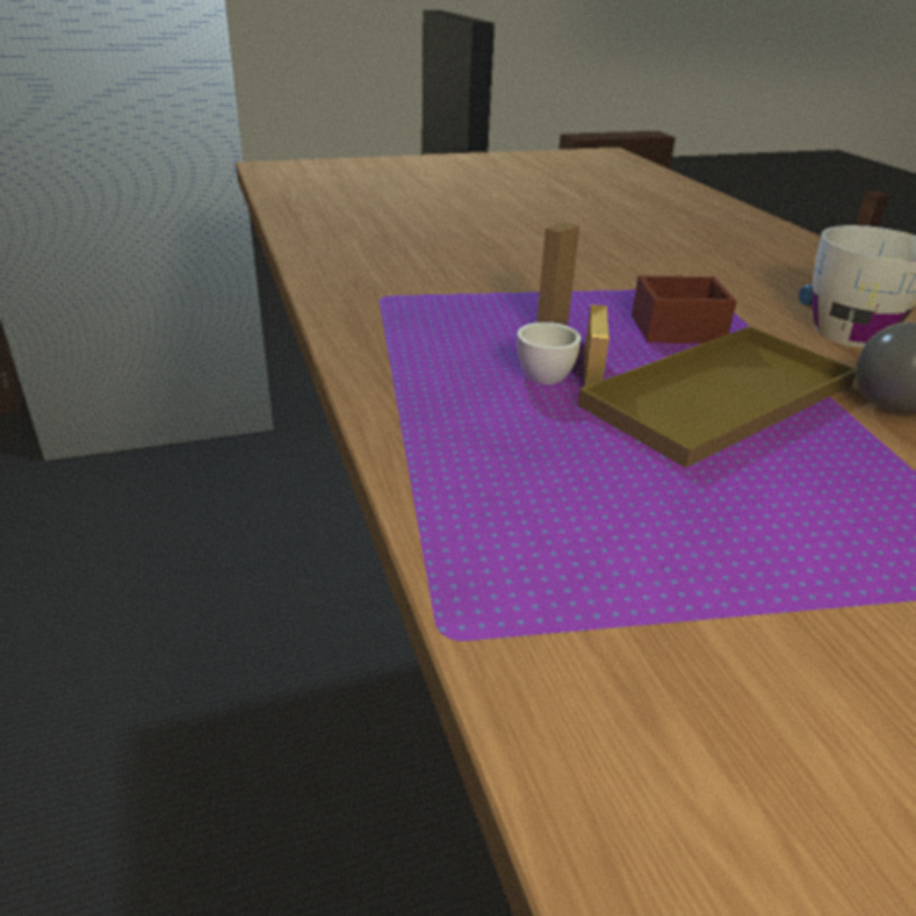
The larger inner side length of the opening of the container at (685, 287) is 6.0 cm.
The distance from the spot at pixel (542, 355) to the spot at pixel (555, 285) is 9.7 cm.
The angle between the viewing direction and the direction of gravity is 57 degrees.
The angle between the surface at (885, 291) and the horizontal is 83 degrees.
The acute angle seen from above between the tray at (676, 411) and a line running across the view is 37 degrees.
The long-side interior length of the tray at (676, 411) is 19.8 cm.
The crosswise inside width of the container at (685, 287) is 4.9 cm.
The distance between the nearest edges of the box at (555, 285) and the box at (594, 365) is 4.3 cm.
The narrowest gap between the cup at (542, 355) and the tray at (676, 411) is 2.7 cm.
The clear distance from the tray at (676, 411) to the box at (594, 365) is 0.5 cm.
